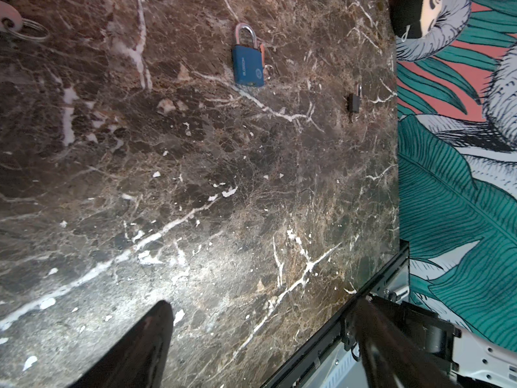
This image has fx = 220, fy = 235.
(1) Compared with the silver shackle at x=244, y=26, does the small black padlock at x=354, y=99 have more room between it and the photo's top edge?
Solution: Yes
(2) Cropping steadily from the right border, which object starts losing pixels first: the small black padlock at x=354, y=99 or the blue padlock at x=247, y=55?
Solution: The small black padlock
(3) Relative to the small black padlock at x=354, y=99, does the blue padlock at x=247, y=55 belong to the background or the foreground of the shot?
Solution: The foreground
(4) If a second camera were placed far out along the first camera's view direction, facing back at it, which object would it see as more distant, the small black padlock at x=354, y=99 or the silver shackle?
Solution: The silver shackle
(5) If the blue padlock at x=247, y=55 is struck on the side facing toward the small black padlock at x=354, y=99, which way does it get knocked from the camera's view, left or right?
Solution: Left
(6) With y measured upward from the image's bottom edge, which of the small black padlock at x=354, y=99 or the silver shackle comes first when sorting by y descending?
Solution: The silver shackle
